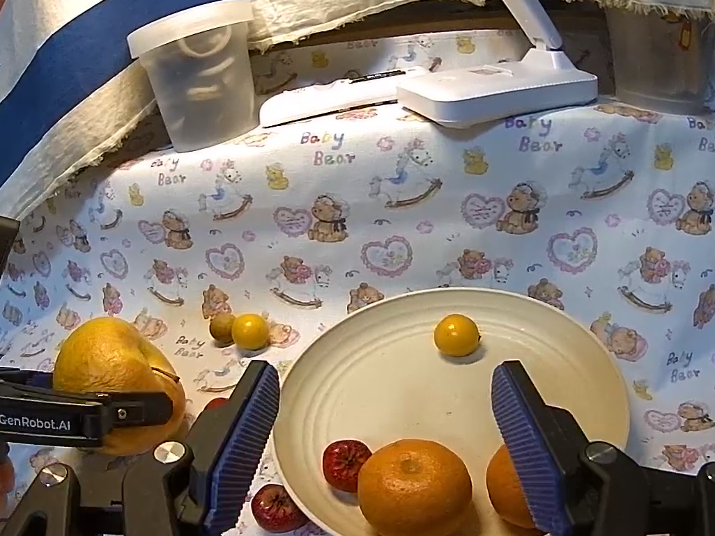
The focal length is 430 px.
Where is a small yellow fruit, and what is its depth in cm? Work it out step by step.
Pixel: (456, 336)
Edge pixels: (434, 344), (478, 329)
Apparent size = sqrt((478 - 434)^2 + (344 - 329)^2) = 46 px
True size ≈ 3.0 cm
Depth = focal length * true size / apparent size = 430 * 3.0 / 46 = 28.0 cm
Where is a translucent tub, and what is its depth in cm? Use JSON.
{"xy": [198, 73], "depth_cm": 26.9}
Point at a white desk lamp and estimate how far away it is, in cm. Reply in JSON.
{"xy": [498, 90], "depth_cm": 23.3}
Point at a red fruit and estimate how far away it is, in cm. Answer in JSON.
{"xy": [275, 509], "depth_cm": 17.3}
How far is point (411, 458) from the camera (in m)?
0.168
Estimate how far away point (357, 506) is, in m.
0.187
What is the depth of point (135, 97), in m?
0.294
